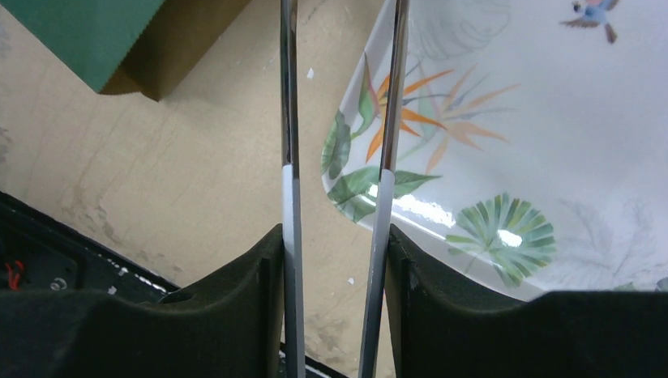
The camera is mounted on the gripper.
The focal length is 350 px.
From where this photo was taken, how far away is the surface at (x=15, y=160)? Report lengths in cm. 32.2 cm.
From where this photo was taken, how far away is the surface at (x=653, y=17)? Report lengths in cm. 18.5 cm.
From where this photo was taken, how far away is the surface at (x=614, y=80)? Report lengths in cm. 19.8 cm.
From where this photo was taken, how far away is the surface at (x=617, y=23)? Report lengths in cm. 18.9 cm.
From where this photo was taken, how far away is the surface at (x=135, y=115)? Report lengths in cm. 28.0 cm.
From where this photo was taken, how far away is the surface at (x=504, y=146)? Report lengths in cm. 22.4 cm.
